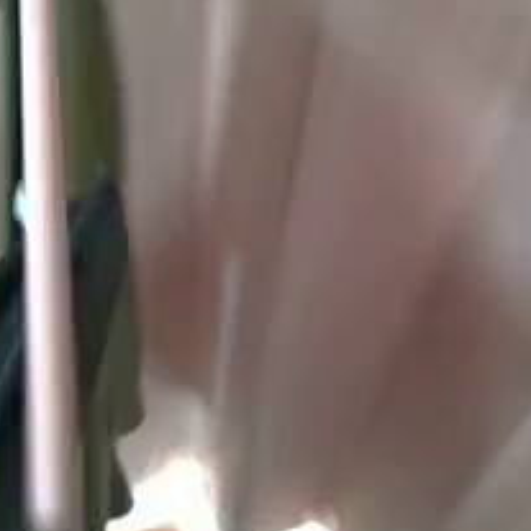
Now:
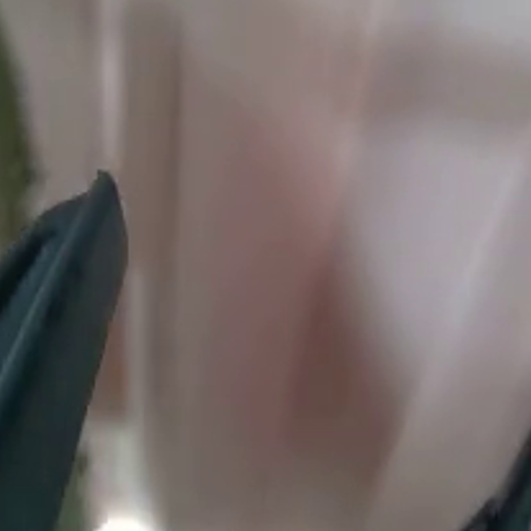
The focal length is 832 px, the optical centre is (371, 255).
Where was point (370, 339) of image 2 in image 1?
[486, 340]
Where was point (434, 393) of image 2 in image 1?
out of view
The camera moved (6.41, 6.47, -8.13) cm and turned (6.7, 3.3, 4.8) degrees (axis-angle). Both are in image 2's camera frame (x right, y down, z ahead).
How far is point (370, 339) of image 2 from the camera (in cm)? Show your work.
In image 1: (486, 340)
Lens distortion: small
Without the rotation = (486, 340) rotated by (-6.7, -3.3, -4.8) degrees = (450, 431)
Shift in y = 431 - 339 = 92 px
Pixels from centre = 431 - 255 = 176 px
Depth = (focal length * move down - pixels from centre * move ahead) / shift = (832 * 6.47 - 176 * (-8.13)) / 92 = (5383.04 - (-1430.88)) / 92 = 6813.92 / 92 = 74.1 cm
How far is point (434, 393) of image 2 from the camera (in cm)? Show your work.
In image 1: out of view, so can't triangulate
Depth by eye ~ 78.0 cm
